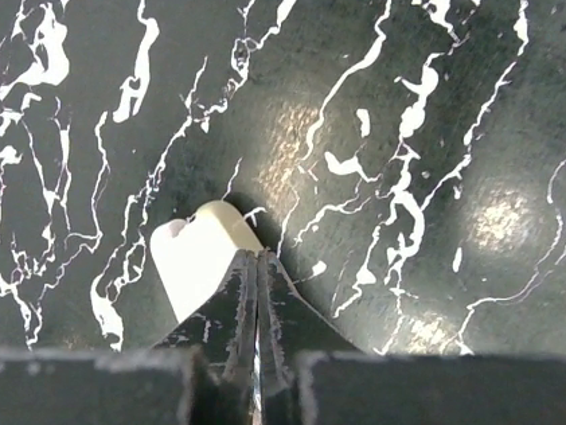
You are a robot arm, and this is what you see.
The z-distance from the camera to pixel (x=53, y=139) is 27.1cm.
Out of pixel (x=339, y=211) and pixel (x=69, y=227), the one further from the camera is pixel (x=69, y=227).
As far as I can tell, pixel (x=187, y=335) is 8.7cm from the camera.
